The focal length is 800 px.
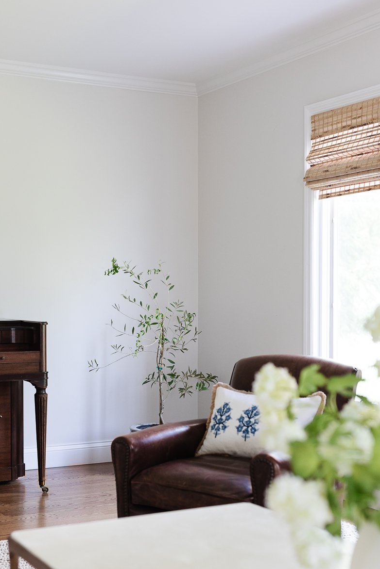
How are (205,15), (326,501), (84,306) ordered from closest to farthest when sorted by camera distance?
(326,501)
(205,15)
(84,306)

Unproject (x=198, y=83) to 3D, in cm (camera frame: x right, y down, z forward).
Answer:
(5, -143, 582)

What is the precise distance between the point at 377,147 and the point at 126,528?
2793mm

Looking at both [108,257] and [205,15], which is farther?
[108,257]

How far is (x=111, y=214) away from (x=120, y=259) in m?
0.32

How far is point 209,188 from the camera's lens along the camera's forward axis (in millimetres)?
5761

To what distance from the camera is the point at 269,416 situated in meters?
1.20

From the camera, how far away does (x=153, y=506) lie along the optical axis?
10.6 feet

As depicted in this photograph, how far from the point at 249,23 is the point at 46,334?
2190mm

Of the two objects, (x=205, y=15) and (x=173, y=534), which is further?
(x=205, y=15)

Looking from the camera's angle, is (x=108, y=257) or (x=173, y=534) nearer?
(x=173, y=534)

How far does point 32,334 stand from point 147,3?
75.8 inches

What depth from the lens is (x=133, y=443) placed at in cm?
331

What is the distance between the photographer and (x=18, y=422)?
16.3ft

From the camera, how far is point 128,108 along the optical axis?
567cm

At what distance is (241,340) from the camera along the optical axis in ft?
17.6

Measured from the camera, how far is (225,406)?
3.57 meters

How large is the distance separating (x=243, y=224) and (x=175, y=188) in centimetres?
70

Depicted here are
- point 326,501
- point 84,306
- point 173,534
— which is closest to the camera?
point 326,501

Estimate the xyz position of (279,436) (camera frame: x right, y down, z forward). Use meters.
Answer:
(0.13, 0.22, 1.18)

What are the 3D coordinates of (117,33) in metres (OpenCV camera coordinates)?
(-0.41, -1.44, 4.66)

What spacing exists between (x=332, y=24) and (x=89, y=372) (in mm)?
2678

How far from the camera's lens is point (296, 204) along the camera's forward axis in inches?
193
